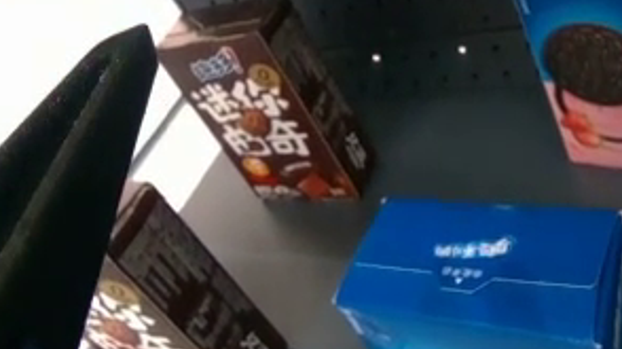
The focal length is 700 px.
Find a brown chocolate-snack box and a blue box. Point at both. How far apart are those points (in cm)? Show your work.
Brown chocolate-snack box: pixel (240, 62), depth ≈ 43.3 cm
Blue box: pixel (494, 301), depth ≈ 22.3 cm
Gap across the image ≈ 14.9 cm
Depth gap = 43.3 - 22.3 = 21.0 cm
Total distance = sqrt(gap across the image^2 + depth gap^2) = sqrt(14.9^2 + 21.0^2) = 25.7 cm
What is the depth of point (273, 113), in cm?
45.8
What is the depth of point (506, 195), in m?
0.437
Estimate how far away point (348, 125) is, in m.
0.483
